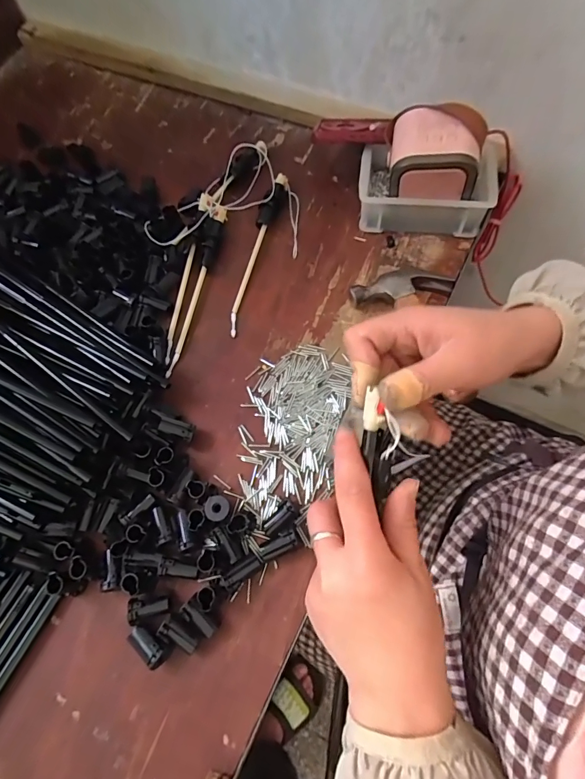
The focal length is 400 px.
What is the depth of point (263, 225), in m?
0.469
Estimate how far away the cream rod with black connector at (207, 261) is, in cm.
47.2
